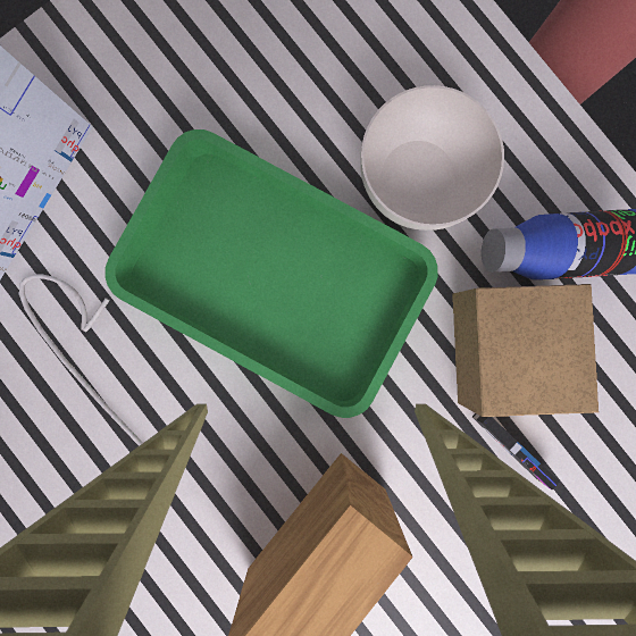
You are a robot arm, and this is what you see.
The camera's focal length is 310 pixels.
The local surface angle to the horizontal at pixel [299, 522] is 90°.
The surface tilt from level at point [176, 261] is 0°.
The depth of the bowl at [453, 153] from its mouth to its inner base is 3 centimeters.
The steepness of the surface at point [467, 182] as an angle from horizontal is 39°.
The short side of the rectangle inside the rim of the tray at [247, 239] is 12 centimeters.
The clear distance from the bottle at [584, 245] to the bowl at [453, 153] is 2 centimeters.
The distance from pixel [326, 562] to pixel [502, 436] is 15 centimeters.
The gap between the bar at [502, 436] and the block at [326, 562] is 9 centimeters.
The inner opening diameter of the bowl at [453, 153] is 9 centimeters.
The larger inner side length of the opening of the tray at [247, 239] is 19 centimeters.
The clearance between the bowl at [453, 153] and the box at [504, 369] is 5 centimeters.
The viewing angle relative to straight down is 1°.
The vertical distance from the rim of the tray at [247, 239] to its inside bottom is 2 centimeters.
